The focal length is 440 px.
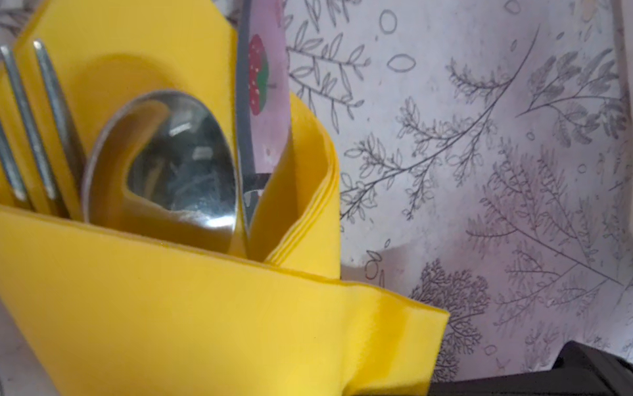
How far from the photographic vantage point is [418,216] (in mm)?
154

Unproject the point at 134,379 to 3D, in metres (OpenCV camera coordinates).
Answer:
(-0.039, 0.036, 0.088)

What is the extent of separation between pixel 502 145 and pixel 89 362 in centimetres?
15.7

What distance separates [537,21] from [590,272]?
0.418 feet

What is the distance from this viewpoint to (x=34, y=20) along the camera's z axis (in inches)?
3.42

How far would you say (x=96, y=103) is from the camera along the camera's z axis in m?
0.092

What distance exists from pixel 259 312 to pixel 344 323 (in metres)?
0.031

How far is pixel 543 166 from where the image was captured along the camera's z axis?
0.196 m

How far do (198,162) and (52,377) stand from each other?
52 millimetres

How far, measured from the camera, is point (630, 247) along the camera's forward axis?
259 millimetres

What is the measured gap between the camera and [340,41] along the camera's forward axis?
0.130 meters

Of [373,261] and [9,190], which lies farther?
[373,261]

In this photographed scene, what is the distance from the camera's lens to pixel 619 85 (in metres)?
0.224

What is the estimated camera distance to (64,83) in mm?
88

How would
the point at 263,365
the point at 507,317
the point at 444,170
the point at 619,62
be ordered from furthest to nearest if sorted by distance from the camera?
the point at 619,62
the point at 507,317
the point at 444,170
the point at 263,365

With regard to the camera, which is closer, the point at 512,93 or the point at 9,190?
the point at 9,190

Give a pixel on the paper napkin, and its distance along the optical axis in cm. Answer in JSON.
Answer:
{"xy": [207, 371], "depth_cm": 9.7}

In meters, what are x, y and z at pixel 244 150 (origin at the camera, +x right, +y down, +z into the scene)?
(-0.017, -0.009, 0.109)
